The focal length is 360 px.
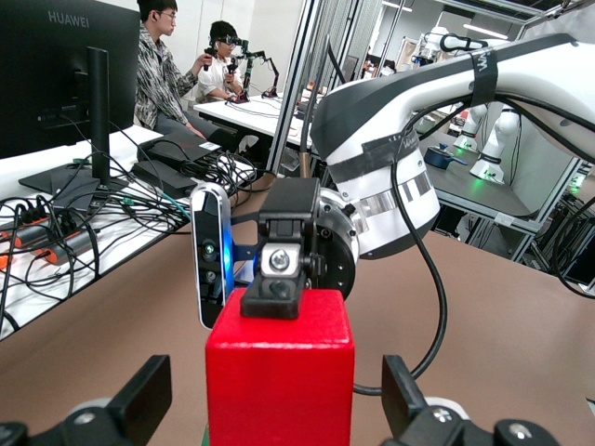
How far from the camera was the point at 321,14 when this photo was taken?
123.3 centimetres

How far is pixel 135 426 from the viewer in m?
0.12

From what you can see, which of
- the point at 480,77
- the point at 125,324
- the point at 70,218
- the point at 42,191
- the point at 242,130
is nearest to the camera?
the point at 480,77

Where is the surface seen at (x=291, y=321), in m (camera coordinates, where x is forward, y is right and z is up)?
(0.155, -0.004, -0.040)

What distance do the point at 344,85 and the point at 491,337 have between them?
0.72 m

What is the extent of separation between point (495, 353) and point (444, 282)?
25.3 centimetres

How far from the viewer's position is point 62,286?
2.008ft

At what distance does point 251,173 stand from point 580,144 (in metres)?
1.10

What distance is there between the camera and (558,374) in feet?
2.50

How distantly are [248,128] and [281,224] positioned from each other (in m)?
2.04

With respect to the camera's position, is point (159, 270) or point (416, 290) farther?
point (416, 290)

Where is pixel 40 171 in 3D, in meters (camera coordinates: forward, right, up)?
(0.933, -0.680, 0.146)

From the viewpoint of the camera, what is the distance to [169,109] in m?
2.39

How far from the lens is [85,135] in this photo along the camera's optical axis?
0.92 m

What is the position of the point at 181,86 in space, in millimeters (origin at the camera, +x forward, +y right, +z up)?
(2648, -878, 1037)

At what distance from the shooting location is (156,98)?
7.570 ft

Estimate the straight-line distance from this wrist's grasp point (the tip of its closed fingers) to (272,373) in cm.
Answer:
2.3

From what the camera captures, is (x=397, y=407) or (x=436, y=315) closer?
(x=397, y=407)

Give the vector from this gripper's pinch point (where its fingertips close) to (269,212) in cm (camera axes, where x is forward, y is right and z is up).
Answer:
(2.8, -0.6, 7.0)

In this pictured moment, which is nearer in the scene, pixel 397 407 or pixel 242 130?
pixel 397 407

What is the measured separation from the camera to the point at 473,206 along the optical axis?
1837 mm

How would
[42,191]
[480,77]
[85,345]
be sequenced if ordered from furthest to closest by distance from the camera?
[42,191], [85,345], [480,77]

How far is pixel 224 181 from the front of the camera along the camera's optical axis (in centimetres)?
118.7

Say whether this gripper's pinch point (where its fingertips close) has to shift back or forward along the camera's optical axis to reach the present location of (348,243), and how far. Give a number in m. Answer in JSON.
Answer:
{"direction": "forward", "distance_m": 0.111}

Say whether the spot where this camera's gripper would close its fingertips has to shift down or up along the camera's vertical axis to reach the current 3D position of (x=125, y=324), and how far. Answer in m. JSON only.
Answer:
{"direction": "down", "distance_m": 0.096}

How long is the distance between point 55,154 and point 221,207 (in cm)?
105.2

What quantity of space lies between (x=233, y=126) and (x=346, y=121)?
6.300 ft
